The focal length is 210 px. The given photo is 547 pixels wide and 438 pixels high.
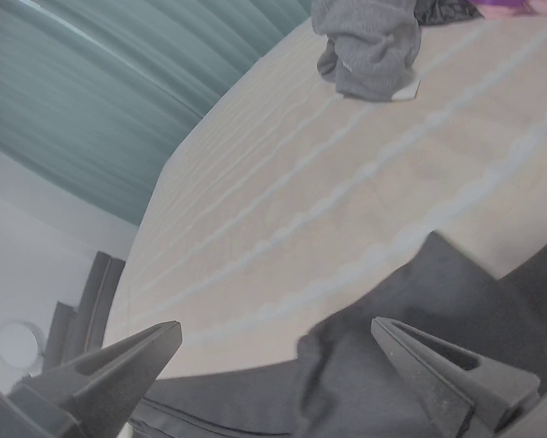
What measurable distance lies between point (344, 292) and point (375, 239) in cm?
4.8

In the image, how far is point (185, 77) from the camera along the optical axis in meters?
1.130

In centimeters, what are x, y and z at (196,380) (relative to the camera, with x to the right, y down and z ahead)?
(-9.3, 19.6, 20.6)

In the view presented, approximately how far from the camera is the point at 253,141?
1.310 feet

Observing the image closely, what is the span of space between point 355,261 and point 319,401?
0.110 m

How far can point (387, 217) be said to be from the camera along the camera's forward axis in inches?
6.07

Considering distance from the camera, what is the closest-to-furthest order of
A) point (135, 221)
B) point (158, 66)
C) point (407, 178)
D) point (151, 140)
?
point (407, 178), point (158, 66), point (151, 140), point (135, 221)

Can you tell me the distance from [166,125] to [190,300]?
148.1 cm

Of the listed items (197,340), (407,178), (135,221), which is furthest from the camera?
(135,221)

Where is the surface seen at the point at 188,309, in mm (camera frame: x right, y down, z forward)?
(-132, 140, 293)

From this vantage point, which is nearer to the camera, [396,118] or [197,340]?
[396,118]

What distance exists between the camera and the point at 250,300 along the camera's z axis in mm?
216

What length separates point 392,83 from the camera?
0.589 feet

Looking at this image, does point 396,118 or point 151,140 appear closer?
point 396,118

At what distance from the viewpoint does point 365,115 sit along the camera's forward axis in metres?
0.219

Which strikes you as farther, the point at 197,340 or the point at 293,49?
the point at 293,49

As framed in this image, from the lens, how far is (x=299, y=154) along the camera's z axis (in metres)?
0.273

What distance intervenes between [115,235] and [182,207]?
213.8 centimetres

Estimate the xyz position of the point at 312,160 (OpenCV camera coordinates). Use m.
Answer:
(0.047, -0.072, 0.250)

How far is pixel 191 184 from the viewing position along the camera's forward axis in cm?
57.0

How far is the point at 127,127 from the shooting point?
1302mm

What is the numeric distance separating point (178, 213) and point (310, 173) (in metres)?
0.417

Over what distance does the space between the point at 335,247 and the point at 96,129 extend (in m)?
1.934
